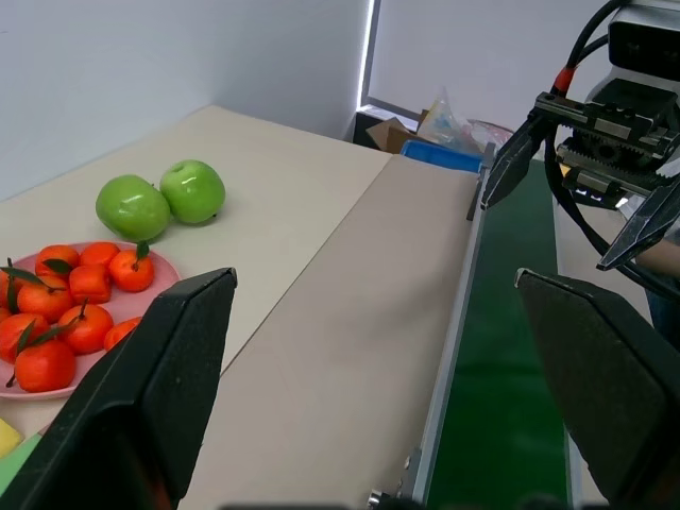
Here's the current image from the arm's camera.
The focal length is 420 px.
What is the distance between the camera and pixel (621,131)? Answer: 21.6 centimetres, roughly.
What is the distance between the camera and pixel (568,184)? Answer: 25.7 centimetres, roughly.
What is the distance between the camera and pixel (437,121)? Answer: 127.1 centimetres, roughly.
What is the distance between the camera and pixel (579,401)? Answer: 7.7 centimetres, roughly.
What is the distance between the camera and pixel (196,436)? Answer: 7.6 centimetres, roughly.
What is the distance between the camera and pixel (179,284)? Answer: 8.5 centimetres, roughly.
